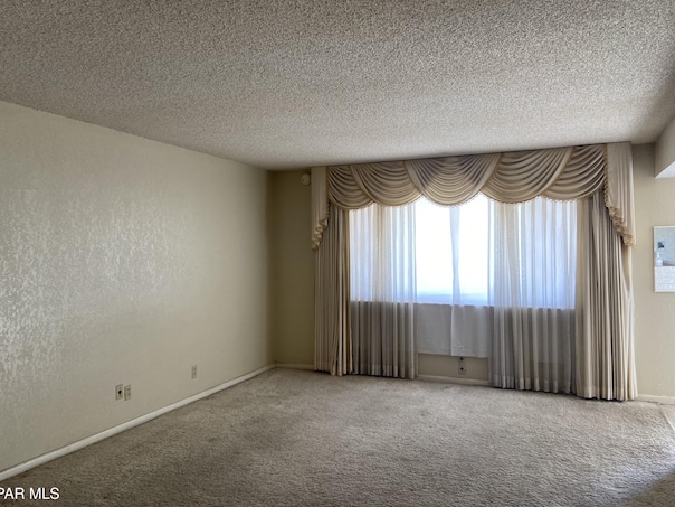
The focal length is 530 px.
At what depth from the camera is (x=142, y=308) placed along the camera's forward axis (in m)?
4.57

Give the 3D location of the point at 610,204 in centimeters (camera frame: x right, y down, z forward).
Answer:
(258, -46, 506)

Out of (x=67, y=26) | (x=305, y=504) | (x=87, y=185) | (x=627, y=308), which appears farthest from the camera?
(x=627, y=308)

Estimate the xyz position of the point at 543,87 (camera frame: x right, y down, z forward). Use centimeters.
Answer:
(127, -102, 329)

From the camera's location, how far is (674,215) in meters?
5.03

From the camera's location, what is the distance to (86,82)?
307cm

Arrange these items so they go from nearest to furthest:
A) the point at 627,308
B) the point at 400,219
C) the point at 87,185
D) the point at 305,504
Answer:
1. the point at 305,504
2. the point at 87,185
3. the point at 627,308
4. the point at 400,219

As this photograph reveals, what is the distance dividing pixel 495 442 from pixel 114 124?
12.4 ft

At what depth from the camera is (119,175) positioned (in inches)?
171

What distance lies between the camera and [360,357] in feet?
20.3

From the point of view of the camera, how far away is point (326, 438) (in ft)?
13.5

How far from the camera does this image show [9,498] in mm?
3139

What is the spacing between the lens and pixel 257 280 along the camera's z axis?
20.7 feet

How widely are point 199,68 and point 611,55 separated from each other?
7.09 ft

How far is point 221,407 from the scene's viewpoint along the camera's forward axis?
4.91 meters

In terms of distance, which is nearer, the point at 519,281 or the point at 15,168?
the point at 15,168

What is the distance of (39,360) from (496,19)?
3.51 meters

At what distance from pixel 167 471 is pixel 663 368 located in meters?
4.48

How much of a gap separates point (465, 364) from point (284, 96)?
145 inches

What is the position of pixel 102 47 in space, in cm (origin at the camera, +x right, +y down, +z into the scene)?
(-113, -99, 254)

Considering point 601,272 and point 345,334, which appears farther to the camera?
point 345,334

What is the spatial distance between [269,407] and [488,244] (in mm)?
2779

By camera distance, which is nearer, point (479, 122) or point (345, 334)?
point (479, 122)
